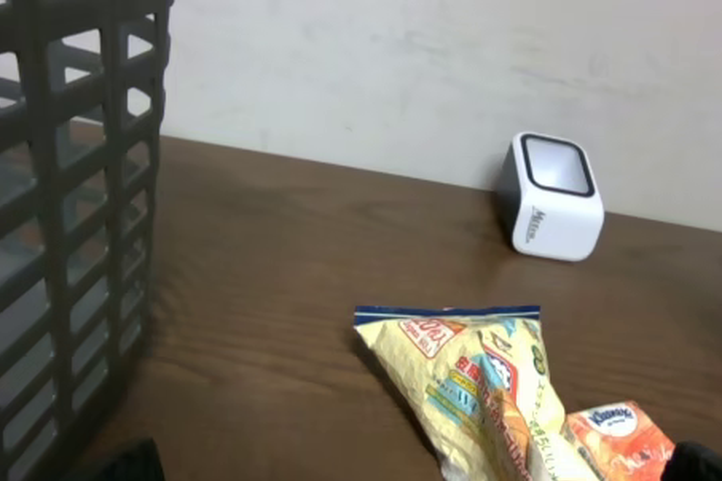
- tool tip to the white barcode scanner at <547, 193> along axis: 0.41m.
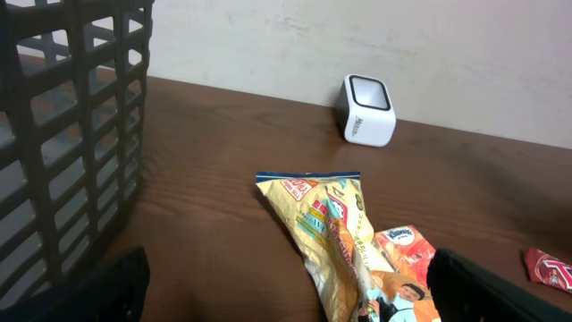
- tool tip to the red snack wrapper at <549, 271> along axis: 0.18m.
